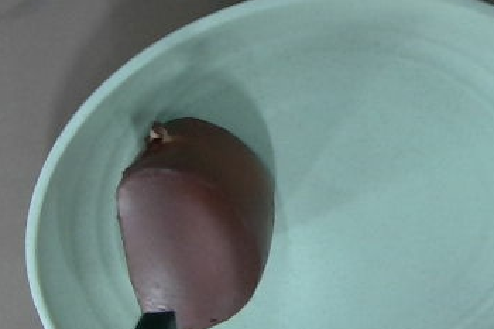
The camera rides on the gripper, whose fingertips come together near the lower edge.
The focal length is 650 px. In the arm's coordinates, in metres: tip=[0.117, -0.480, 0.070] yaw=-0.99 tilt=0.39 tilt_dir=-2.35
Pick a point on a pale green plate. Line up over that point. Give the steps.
Pale green plate: at (455, 161)
Spot straight below the gripper: (335, 173)
Offset right in the picture: about 0.041 m
Offset up in the picture: about 0.002 m
Picture right, in the arm's axes = (cos(yaw), sin(yaw)) = (cos(-0.99), sin(-0.99)) = (0.549, -0.836)
Picture up, in the arm's axes = (-sin(yaw), cos(yaw)) = (0.836, 0.549)
Move = offset right * picture right + offset up * picture up = 0.041 * (0.549, -0.836) + 0.002 * (0.836, 0.549) = (0.024, -0.033) m
New position = tip + move = (0.117, -0.480) + (0.024, -0.033) = (0.141, -0.513) m
Length of the move = sqrt(0.024^2 + (-0.033)^2) = 0.041 m
Lined up to begin with (within 0.02 m)? 0.041 >= 0.02, so no
